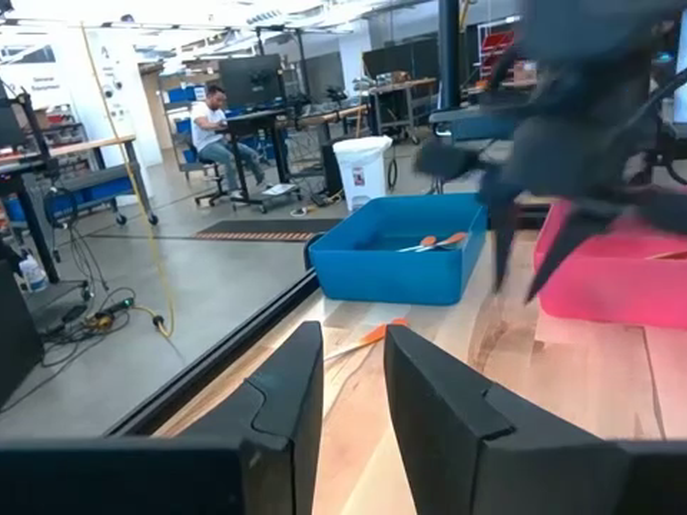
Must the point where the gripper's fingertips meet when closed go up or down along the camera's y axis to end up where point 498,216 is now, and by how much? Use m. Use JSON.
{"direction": "up", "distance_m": 0.049}

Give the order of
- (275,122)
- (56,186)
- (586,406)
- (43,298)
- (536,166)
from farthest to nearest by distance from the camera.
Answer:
1. (275,122)
2. (56,186)
3. (43,298)
4. (586,406)
5. (536,166)

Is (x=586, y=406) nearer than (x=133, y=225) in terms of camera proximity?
Yes

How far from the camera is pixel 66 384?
218.8cm

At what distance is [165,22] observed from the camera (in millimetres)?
5115

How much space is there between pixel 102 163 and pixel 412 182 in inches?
134.44

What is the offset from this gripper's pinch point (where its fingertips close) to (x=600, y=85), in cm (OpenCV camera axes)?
(15.1, -12.4, 17.9)

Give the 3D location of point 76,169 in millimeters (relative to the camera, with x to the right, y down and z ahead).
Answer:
(-2780, -917, 4623)

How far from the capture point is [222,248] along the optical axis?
12.684 feet

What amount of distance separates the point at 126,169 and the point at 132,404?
3665 millimetres

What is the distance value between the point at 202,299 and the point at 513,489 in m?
3.019

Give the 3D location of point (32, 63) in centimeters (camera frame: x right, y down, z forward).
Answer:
(-340.1, -212.0, 480.6)

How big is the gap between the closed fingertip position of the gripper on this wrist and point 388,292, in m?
0.441

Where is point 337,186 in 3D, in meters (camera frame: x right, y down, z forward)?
(-0.078, -0.735, 4.840)

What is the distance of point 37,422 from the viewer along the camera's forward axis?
1.916 m

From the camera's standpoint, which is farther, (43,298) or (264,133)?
(264,133)

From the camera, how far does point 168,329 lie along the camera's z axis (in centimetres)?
258.5

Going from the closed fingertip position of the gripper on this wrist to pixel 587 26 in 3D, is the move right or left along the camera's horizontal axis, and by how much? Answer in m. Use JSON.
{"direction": "right", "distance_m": 0.115}

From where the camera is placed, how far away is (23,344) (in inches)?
90.79

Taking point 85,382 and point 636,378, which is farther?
point 85,382

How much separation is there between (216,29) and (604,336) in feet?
19.081

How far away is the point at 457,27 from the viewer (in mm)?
1108

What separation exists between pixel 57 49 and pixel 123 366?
4.340 m

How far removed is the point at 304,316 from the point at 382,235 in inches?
11.09

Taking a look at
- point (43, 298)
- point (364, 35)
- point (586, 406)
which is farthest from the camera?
point (364, 35)

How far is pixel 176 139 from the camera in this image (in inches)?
217.21

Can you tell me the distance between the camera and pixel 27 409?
6.630ft
